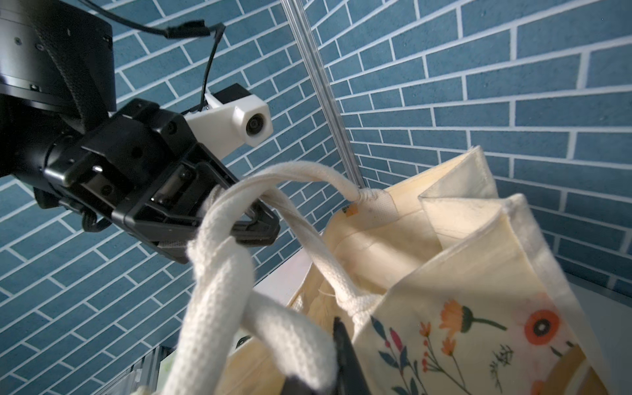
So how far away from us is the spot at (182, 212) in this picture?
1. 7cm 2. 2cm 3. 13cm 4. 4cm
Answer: 3
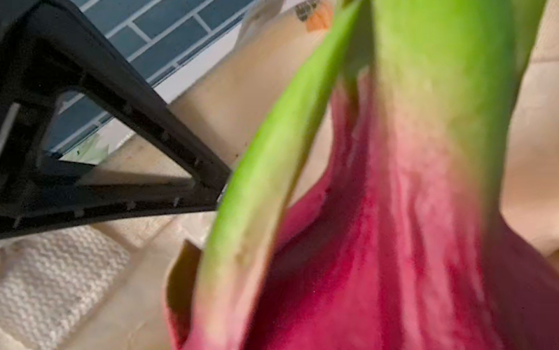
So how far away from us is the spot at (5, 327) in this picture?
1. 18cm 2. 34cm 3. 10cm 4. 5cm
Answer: 1
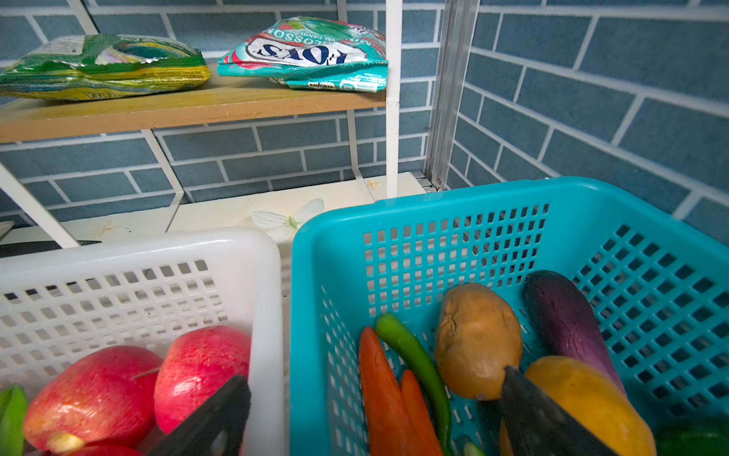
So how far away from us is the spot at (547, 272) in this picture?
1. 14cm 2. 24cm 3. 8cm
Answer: 2
